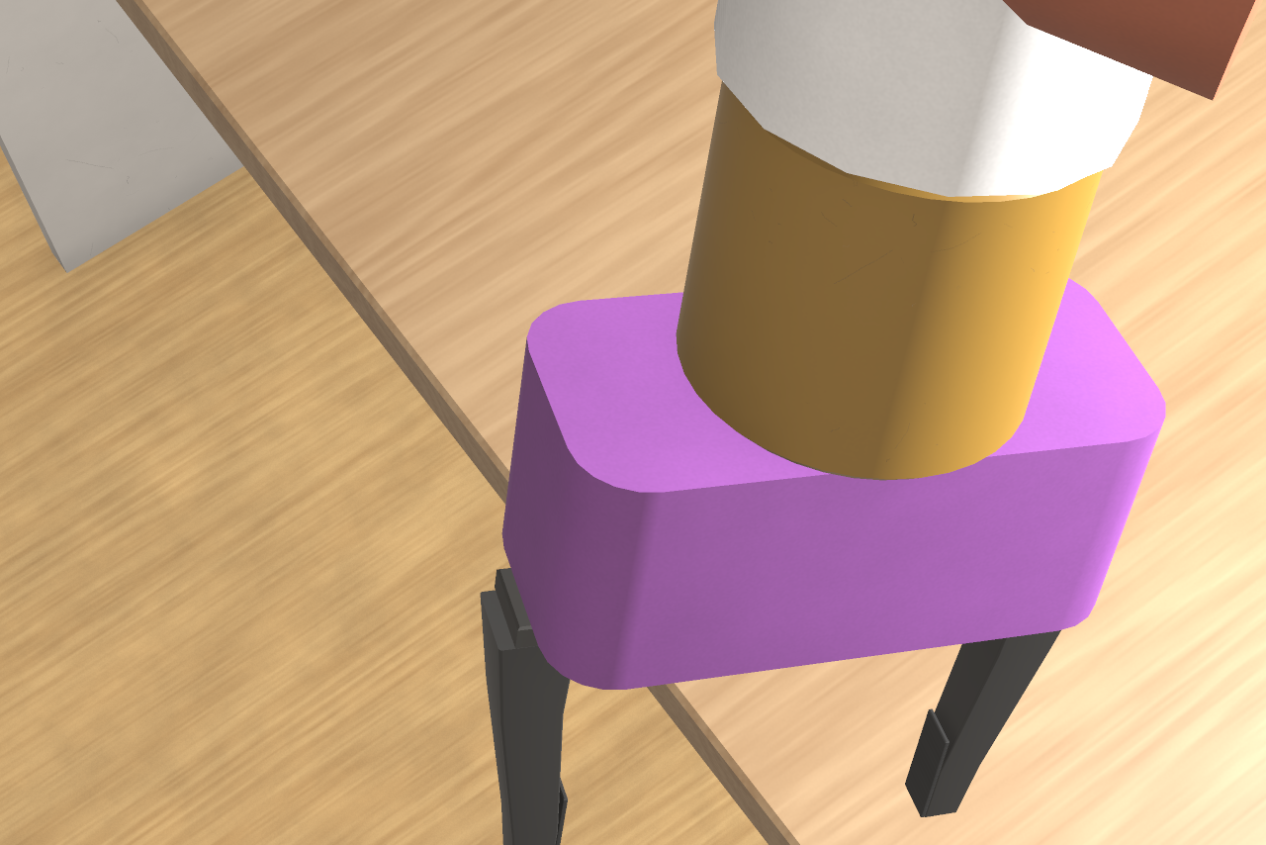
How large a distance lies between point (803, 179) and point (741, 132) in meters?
0.02

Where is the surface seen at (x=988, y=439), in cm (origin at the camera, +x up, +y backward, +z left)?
(-0.3, -40.1, -6.4)

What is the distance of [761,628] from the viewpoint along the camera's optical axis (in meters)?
0.42

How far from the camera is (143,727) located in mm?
1402

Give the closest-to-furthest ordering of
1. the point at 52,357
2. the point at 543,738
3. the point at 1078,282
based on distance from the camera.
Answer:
the point at 543,738, the point at 1078,282, the point at 52,357

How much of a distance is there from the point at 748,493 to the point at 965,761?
143 mm

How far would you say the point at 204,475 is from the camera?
147.3 cm

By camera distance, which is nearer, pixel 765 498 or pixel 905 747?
pixel 765 498

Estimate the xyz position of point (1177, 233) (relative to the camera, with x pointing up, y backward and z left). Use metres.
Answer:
(0.063, -0.737, -0.180)

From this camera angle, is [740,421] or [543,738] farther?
[543,738]

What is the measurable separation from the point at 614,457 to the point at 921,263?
6.7cm

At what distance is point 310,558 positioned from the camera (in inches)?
57.04

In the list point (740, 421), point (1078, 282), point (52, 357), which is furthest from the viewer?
point (52, 357)

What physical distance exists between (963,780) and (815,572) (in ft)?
0.40

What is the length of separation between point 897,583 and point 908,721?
250mm

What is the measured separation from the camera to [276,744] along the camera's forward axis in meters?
1.40

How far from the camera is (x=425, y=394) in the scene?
28.95 inches

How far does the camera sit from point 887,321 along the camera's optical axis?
1.225ft

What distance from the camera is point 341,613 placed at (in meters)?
1.43

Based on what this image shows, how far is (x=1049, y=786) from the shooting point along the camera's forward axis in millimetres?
660

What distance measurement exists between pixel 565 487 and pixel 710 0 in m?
0.41

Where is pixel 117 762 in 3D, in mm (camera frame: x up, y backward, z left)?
(-212, -1393, 322)
